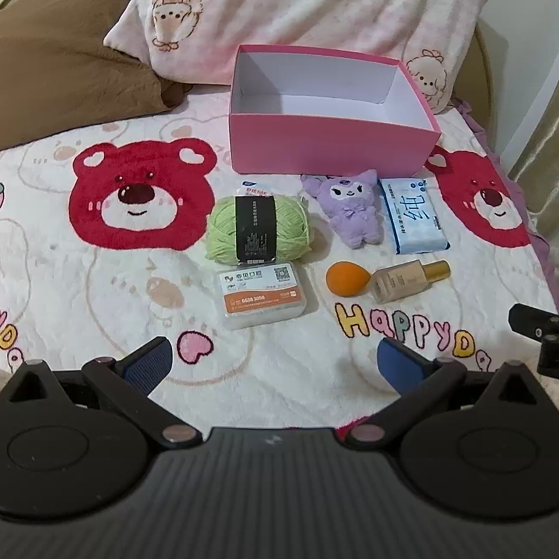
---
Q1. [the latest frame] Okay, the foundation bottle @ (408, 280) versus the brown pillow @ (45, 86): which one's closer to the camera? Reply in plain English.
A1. The foundation bottle is closer.

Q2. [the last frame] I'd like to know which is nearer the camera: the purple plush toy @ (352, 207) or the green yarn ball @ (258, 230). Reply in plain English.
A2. The green yarn ball is nearer the lens.

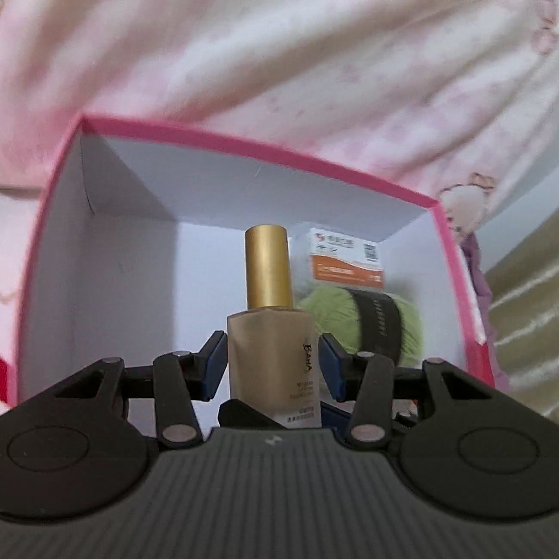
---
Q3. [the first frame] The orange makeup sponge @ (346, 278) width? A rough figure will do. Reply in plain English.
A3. About 5 centimetres, judging by the image.

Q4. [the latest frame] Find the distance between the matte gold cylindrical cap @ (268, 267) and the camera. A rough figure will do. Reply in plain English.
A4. The depth is 16 centimetres.

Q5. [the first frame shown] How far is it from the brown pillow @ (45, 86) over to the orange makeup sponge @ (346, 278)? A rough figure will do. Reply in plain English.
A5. Close to 63 centimetres.

